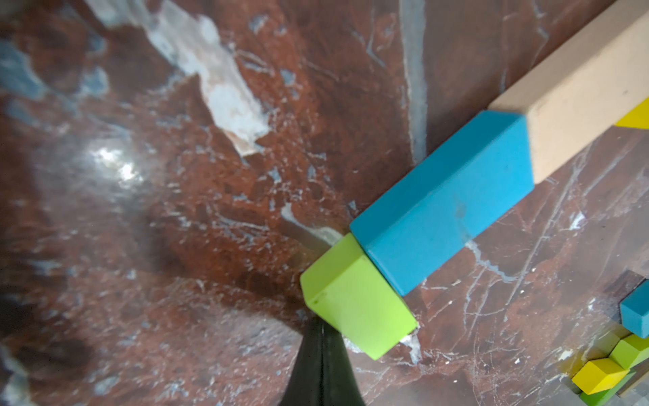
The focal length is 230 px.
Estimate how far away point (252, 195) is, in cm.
6.7
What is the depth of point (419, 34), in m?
0.063
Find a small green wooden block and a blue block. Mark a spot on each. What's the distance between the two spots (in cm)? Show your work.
Small green wooden block: pixel (350, 295), depth ≈ 7.6 cm
Blue block: pixel (470, 182), depth ≈ 6.9 cm
Difference in the image plane ≈ 5.0 cm
Depth difference = 7.6 - 6.9 = 0.7 cm
Total distance = sqrt(difference in the image plane^2 + depth difference^2) = sqrt(5.0^2 + 0.7^2) = 5.0 cm
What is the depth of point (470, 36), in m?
0.067
